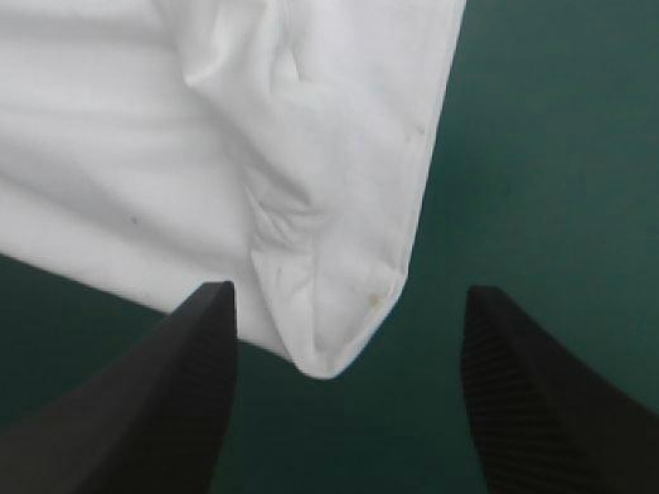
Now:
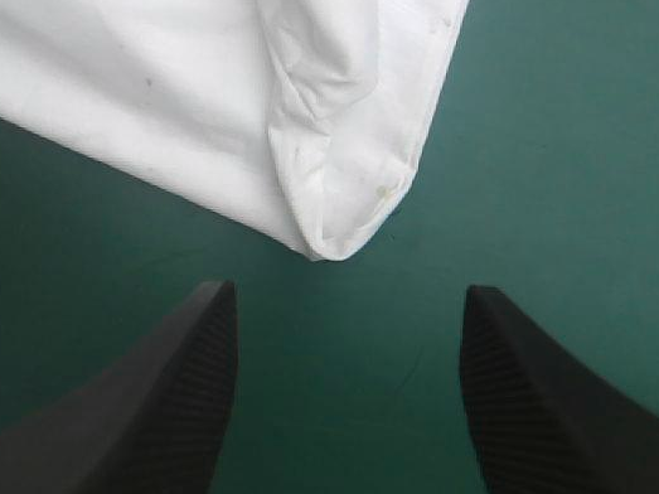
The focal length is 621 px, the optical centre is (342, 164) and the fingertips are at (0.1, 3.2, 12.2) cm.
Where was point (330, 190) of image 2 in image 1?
[322, 301]
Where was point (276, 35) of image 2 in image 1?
[243, 170]
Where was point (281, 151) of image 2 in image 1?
[264, 274]
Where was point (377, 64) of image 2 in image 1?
[349, 181]
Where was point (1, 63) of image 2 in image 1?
[6, 212]
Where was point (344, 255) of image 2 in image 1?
[333, 374]
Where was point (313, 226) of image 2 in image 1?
[301, 346]
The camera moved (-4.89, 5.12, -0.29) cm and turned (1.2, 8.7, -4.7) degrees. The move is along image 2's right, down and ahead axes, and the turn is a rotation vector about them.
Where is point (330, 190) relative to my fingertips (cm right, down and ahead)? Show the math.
Match in image 1: (322, 301)
Lens distortion: small
With the camera's turn undone = (322, 301) rotated by (-1.2, -8.7, 4.7) degrees = (214, 311)
Shift in y = 311 - 190 = 121 px
Pixels from centre = 311 - 164 = 147 px
Depth = (focal length × move down - pixels from centre × move ahead) / shift = (621 × 5.12 - 147 × (-0.29)) / 121 = (3179.52 - (-42.63)) / 121 = 3222.15 / 121 = 26.6 cm
Right of the camera = (x - centre x) × depth / focal length = (330 - 342) × 26.6 / 621 = -0.5 cm
Down from the camera = (y - centre y) × depth / focal length = (190 - 164) × 26.6 / 621 = 1.1 cm
From the fingertips = (right, down, depth) - fingertips = (-0.5, 1.1, 26.6) - (0.1, 3.2, 12.2) = (-0.6, -2.1, 14.4) cm
Would closing now pinch that exact spot? no
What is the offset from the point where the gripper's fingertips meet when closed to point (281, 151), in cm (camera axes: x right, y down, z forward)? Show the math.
Match in image 1: (264, 274)
Lens distortion: small
With the camera's turn undone = (264, 274) rotated by (-1.2, -8.7, 4.7) degrees = (155, 280)
Shift in y = 280 - 151 = 129 px
Pixels from centre = 280 - 164 = 116 px
Depth = (focal length × move down - pixels from centre × move ahead) / shift = (621 × 5.12 - 116 × (-0.29)) / 129 = (3179.52 - (-33.64)) / 129 = 3213.16 / 129 = 24.9 cm
Right of the camera = (x - centre x) × depth / focal length = (281 - 342) × 24.9 / 621 = -2.4 cm
Down from the camera = (y - centre y) × depth / focal length = (151 - 164) × 24.9 / 621 = -0.5 cm
From the fingertips = (right, down, depth) - fingertips = (-2.4, -0.5, 24.9) - (0.1, 3.2, 12.2) = (-2.5, -3.7, 12.7) cm
Would closing now pinch that exact spot? no
